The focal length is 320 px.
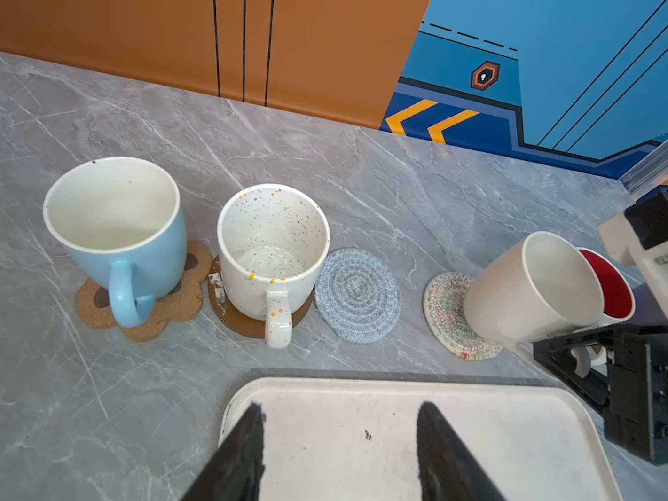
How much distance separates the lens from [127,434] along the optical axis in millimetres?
257

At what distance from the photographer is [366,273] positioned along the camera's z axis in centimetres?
37.5

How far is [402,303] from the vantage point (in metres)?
0.374

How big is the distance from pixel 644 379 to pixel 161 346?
352 mm

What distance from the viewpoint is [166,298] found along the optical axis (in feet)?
1.014

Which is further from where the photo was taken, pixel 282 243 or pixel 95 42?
pixel 95 42

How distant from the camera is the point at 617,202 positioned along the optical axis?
23.91 inches

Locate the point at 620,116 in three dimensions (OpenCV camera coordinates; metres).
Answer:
(0.531, -0.232, 0.563)

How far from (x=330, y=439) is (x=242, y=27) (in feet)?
1.588

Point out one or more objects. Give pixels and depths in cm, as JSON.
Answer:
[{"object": "tray", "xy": [488, 428], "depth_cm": 32.0}, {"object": "woven white coaster", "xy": [448, 306], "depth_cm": 37.9}, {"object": "tilted pale cup", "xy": [532, 287], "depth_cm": 25.4}]

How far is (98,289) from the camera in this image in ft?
0.982

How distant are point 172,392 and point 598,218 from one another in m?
0.705

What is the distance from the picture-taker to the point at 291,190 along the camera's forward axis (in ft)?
0.923

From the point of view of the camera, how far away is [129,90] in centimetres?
44.3

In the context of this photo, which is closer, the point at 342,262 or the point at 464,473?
the point at 464,473

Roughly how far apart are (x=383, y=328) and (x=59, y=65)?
542mm

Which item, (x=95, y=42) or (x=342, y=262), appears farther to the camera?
(x=95, y=42)

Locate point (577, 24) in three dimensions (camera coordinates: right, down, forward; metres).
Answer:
(0.353, -0.306, 0.438)
